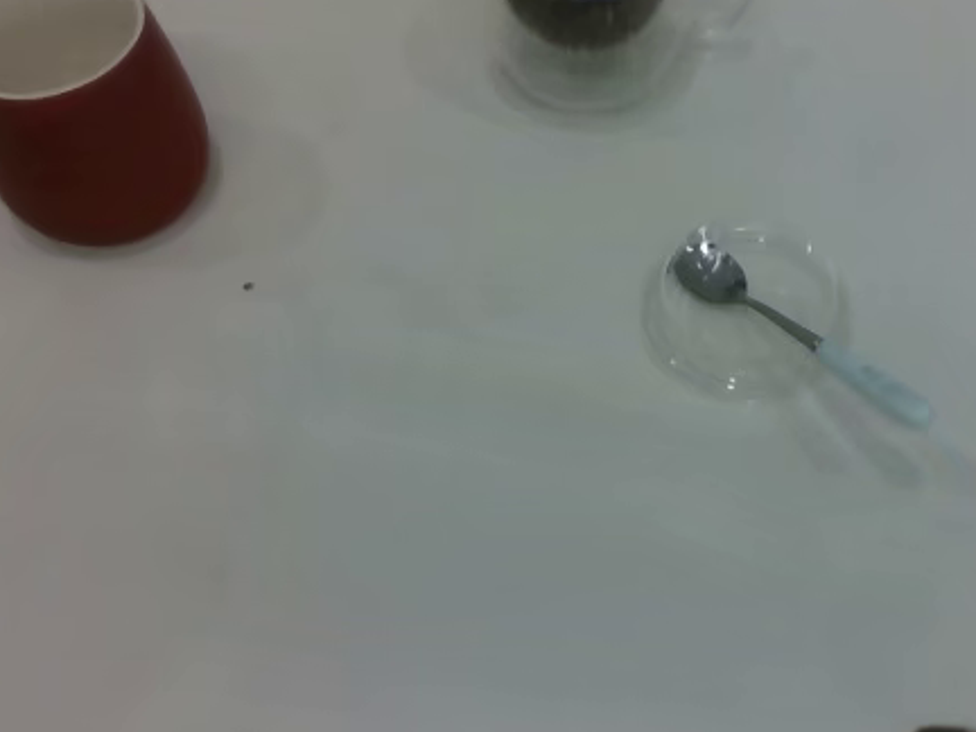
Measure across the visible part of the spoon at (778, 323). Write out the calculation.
Physical span ≈ 12.9 cm
Endpoints: (678, 249), (921, 430)
Apparent span = √((921 - 678)² + (430 - 249)²) = 303 px
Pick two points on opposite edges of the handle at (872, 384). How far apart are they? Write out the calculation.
Physical span ≈ 5.5 cm
Endpoints: (816, 347), (929, 422)
Apparent span = √((929 - 816)² + (422 - 347)²) = 136 px
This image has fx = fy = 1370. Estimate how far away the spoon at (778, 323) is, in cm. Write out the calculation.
Distance = focal length · physical span / apparent span = 1370 · 12.9 / 303 = 58.3 cm
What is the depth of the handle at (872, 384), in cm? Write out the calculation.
Distance = focal length · physical span / apparent span = 1370 · 5.5 / 136 = 55.4 cm
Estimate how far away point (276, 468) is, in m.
0.535
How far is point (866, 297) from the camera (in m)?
0.577
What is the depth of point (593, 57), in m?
0.626
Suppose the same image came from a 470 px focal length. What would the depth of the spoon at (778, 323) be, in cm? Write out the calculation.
Distance = focal length · physical span / apparent span = 470 · 12.9 / 303 = 20.0 cm
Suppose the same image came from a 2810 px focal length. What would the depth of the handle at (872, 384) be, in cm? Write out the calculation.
Distance = focal length · physical span / apparent span = 2810 · 5.5 / 136 = 113.6 cm
